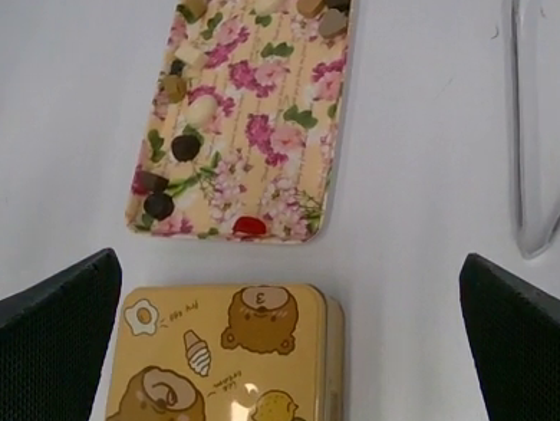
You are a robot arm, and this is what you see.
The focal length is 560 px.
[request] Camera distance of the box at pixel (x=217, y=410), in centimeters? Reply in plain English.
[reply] The distance between the lens and the box at pixel (x=217, y=410) is 41.7 centimeters.
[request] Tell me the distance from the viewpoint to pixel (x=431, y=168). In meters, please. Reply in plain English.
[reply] Pixel (x=431, y=168) sits 0.475 meters from the camera.
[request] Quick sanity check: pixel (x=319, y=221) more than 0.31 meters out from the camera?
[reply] Yes.
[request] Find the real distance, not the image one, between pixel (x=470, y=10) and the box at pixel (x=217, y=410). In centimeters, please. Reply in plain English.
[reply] The real-world distance between pixel (x=470, y=10) and the box at pixel (x=217, y=410) is approximately 40.9 centimeters.
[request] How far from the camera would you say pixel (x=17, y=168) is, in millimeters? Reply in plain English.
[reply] The range from the camera to pixel (x=17, y=168) is 676 millimeters.
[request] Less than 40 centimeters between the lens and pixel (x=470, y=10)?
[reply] No.
